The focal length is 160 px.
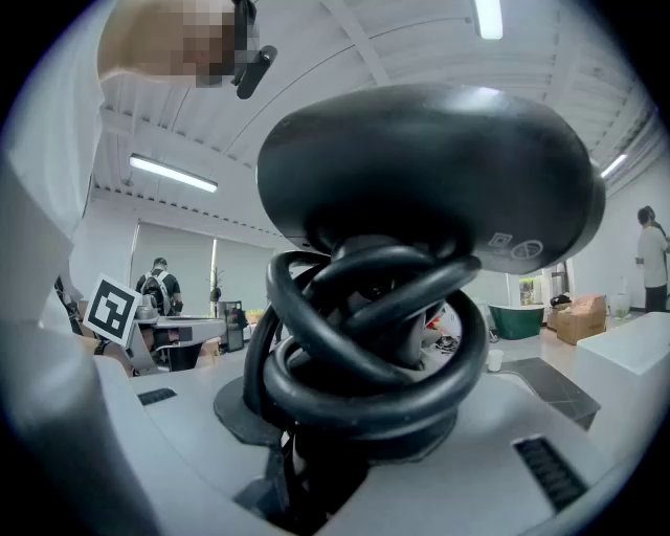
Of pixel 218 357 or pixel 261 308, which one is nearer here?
pixel 218 357

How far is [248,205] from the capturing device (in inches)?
106.99

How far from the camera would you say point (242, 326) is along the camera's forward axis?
10.153 feet

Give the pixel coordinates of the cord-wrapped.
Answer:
(366, 347)

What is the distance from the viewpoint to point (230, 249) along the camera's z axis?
136.76 inches

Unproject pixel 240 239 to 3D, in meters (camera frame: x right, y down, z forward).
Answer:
(-2.401, -0.785, 3.566)

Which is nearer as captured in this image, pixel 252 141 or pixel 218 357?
pixel 252 141

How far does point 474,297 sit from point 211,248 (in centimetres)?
592.9

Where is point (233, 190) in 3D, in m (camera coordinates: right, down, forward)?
(-1.705, -1.347, 2.201)

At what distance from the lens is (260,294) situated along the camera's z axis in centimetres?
401.3

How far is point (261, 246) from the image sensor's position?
13.515 feet

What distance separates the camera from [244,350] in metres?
2.874

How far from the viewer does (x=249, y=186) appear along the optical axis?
2193 millimetres

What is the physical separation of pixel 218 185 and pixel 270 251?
2.507m

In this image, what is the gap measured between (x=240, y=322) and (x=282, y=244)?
2519mm

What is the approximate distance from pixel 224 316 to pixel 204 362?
3.162 feet

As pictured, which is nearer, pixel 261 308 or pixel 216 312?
pixel 216 312

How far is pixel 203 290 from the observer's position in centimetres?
288.5
